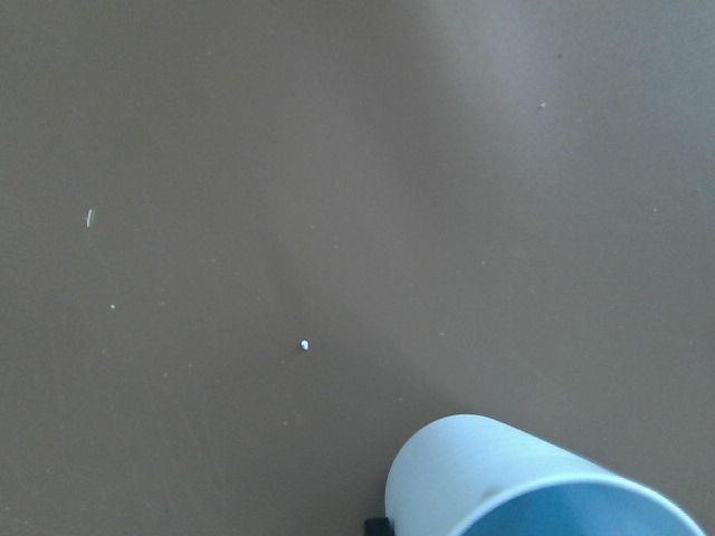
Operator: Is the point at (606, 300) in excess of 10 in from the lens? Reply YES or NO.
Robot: NO
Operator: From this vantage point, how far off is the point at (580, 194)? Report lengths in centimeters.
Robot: About 21.4 cm
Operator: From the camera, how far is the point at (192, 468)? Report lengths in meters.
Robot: About 0.196 m
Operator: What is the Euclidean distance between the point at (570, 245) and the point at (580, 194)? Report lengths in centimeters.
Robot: About 2.2 cm
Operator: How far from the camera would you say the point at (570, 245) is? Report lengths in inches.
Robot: About 8.3 in
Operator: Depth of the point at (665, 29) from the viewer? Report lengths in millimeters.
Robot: About 225 mm
